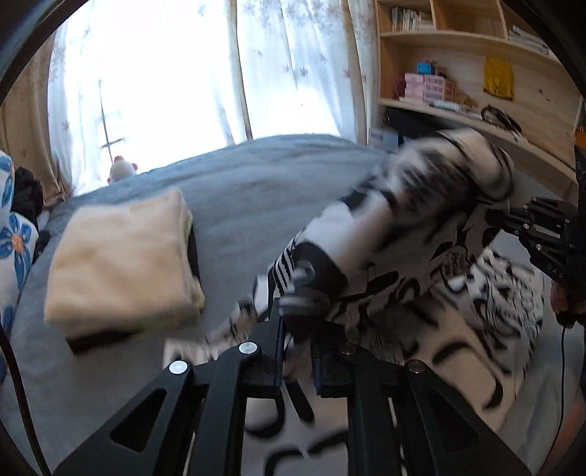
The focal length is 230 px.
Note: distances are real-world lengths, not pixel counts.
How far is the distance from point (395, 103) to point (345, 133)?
36.4 centimetres

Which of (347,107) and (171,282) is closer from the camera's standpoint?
(171,282)

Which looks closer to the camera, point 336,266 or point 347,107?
point 336,266

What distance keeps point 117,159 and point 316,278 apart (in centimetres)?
124.5

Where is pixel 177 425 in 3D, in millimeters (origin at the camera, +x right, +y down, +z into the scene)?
(-32, 50, 42)

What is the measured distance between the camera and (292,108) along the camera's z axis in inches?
41.54

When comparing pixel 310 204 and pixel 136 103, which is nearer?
pixel 310 204

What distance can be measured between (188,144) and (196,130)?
0.276 ft

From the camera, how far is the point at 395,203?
80mm

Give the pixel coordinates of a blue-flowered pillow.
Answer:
[15,249]

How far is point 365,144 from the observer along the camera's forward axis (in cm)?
123.4

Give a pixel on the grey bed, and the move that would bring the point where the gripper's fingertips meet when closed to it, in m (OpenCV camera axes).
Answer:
[238,190], offset (-0.148, -0.195, 0.473)

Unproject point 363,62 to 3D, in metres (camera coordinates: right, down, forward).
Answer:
(0.424, -1.098, 0.940)

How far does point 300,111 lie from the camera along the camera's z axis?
1.086 metres

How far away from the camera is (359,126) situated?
1.137 meters

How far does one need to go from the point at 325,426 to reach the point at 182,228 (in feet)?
1.127

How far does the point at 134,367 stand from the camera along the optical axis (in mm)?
202

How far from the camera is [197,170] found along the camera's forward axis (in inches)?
30.64

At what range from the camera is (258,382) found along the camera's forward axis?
0.062m
